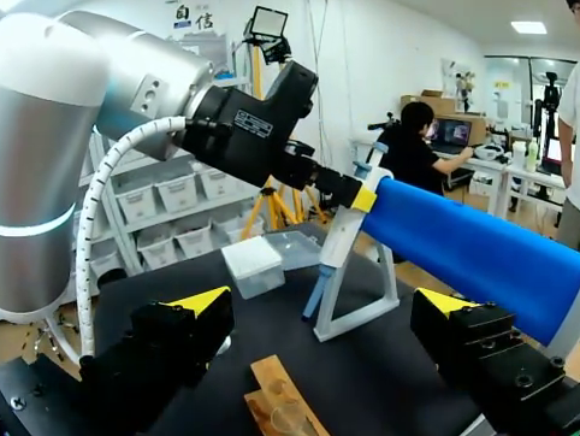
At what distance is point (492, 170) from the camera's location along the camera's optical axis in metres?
1.199

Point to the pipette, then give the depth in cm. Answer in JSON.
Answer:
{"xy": [341, 237], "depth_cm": 27.0}

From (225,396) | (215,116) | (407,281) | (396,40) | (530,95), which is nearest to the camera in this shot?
(215,116)

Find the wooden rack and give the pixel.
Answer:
(302, 432)

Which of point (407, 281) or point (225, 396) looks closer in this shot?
point (225, 396)

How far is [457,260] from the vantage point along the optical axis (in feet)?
0.550

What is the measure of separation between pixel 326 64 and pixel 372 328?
263.4cm

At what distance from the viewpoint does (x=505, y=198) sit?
126.6 centimetres

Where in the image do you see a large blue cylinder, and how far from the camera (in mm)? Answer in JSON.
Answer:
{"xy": [477, 258], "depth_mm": 151}

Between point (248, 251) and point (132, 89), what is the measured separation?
1.465 ft

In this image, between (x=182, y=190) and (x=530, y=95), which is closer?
(x=182, y=190)

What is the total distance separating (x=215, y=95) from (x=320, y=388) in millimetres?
373

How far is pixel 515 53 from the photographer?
2722mm

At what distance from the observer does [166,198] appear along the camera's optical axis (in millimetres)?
1608

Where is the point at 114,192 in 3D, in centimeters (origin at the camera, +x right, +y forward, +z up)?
(-125.7, 148.9, 15.6)

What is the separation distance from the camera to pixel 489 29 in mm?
2442

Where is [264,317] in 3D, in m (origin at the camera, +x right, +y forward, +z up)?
(-0.053, 0.455, -0.188)

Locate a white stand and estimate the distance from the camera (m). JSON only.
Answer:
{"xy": [359, 304], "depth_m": 0.449}

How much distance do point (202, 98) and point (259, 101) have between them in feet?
0.149

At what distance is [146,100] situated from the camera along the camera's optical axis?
14.7cm

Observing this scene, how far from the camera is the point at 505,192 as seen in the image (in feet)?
4.162
